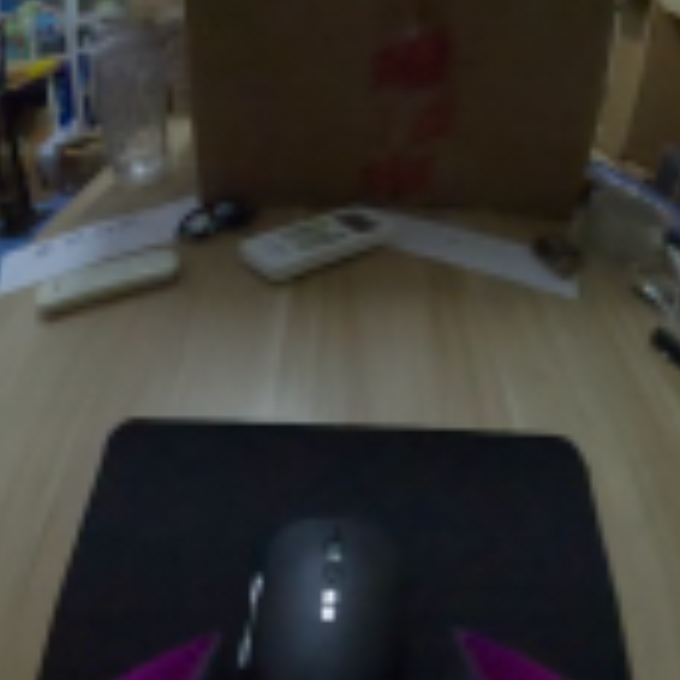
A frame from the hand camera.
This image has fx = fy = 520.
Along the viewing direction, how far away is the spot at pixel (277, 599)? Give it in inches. 6.4 in
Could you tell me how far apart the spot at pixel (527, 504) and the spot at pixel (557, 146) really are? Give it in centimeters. 40.7 cm
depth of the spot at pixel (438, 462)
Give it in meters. 0.251 m
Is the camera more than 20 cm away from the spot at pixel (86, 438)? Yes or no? yes
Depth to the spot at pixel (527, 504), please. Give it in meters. 0.234 m
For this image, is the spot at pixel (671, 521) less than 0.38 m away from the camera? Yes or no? yes
